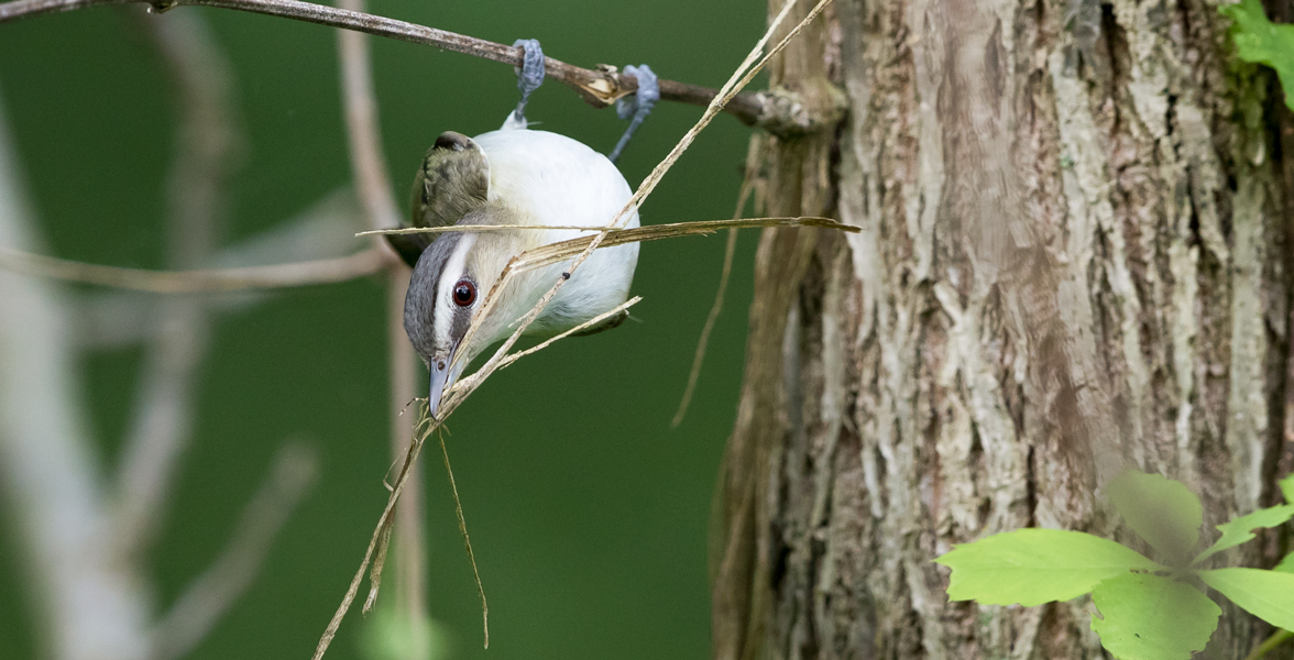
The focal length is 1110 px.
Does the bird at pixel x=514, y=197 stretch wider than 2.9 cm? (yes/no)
Yes
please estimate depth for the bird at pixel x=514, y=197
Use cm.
24.8 cm
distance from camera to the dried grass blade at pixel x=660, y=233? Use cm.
17.7 cm
